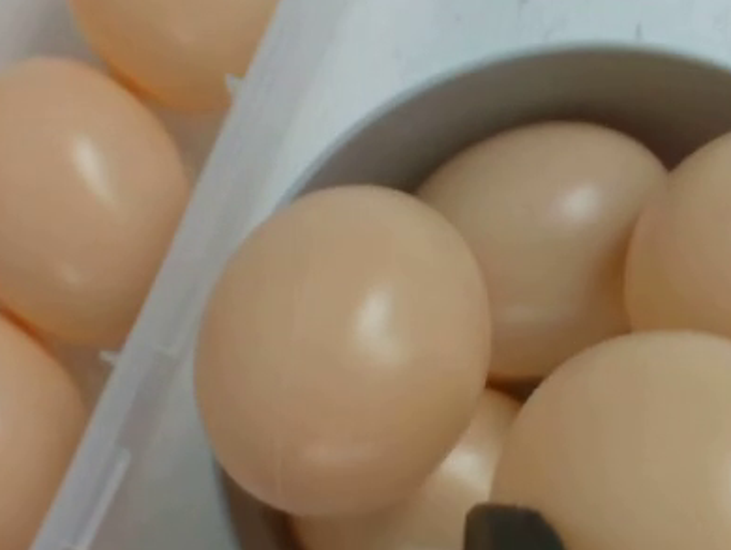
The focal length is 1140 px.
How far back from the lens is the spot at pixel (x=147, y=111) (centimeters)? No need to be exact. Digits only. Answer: 22
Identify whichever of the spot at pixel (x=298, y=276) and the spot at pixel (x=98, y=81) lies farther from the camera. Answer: spot at pixel (x=98, y=81)
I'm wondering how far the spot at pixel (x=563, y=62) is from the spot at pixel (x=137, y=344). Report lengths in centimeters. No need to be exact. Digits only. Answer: 8
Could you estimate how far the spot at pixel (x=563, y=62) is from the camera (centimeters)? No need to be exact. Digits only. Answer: 19
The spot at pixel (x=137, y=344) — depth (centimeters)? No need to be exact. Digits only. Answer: 19
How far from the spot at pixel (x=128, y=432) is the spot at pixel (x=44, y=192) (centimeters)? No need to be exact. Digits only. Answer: 5
